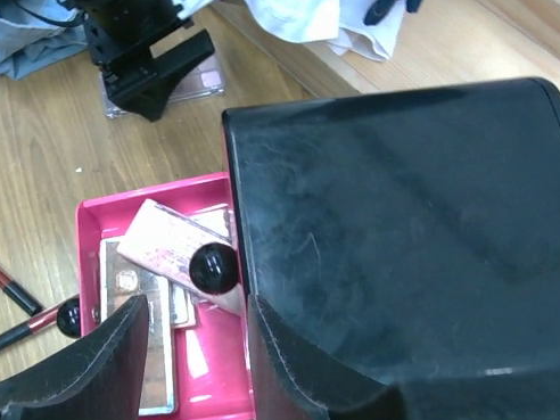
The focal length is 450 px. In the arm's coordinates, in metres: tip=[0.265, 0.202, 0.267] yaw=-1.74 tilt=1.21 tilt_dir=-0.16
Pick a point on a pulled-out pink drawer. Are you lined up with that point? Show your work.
Pulled-out pink drawer: pixel (223, 393)
Where the gripper would land, going straight down: (212, 359)
Error right in the picture ≈ 0.007 m
Error up in the picture ≈ -0.023 m
Picture right, in the arm's axes = (cos(yaw), sin(yaw)) = (cos(-1.74), sin(-1.74)) = (-0.168, -0.986)
Picture up, in the arm's axes = (-sin(yaw), cos(yaw)) = (0.986, -0.168)
Move = error right · picture right + error up · picture up = 0.007 · (-0.168, -0.986) + (-0.023) · (0.986, -0.168) = (-0.024, -0.003) m
Target = tip + move = (0.265, 0.202) + (-0.024, -0.003) = (0.241, 0.199) m
Length of the move = √((-0.024)² + (-0.003)²) = 0.024 m
Lined up (within 0.02 m)? 0.024 ≥ 0.02, so no
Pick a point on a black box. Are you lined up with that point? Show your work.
Black box: pixel (405, 233)
Where the gripper would land, going straight down: (212, 359)
Error right in the picture ≈ 0.101 m
Error up in the picture ≈ 0.049 m
Picture right, in the arm's axes = (cos(yaw), sin(yaw)) = (cos(-1.74), sin(-1.74)) = (-0.168, -0.986)
Picture up, in the arm's axes = (-sin(yaw), cos(yaw)) = (0.986, -0.168)
Move = error right · picture right + error up · picture up = 0.101 · (-0.168, -0.986) + 0.049 · (0.986, -0.168) = (0.031, -0.108) m
Target = tip + move = (0.265, 0.202) + (0.031, -0.108) = (0.296, 0.094) m
Length of the move = √(0.031² + (-0.108)²) = 0.112 m
Lined up (within 0.02 m)? 0.112 ≥ 0.02, so no
